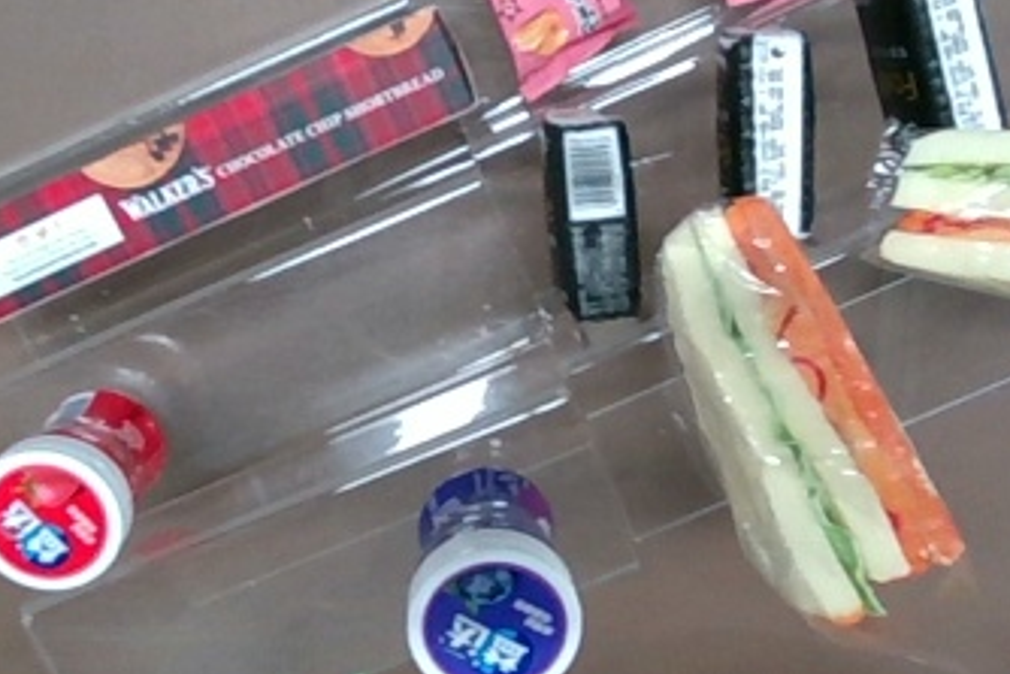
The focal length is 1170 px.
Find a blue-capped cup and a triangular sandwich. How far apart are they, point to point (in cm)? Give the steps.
Blue-capped cup: at (497, 593), depth ≈ 36.2 cm
Triangular sandwich: at (805, 409), depth ≈ 37.0 cm
Gap across the image ≈ 11.3 cm
Depth gap = 37.0 − 36.2 = 0.8 cm
Total distance = √(gap across the image² + depth gap²) = √(11.3² + 0.8²) = 11.3 cm
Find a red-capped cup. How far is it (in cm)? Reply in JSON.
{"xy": [55, 512], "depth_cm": 41.5}
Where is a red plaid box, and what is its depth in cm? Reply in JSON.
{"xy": [192, 173], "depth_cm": 44.9}
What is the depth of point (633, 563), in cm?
45.3
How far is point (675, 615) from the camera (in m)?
0.62
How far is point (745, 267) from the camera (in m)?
0.39
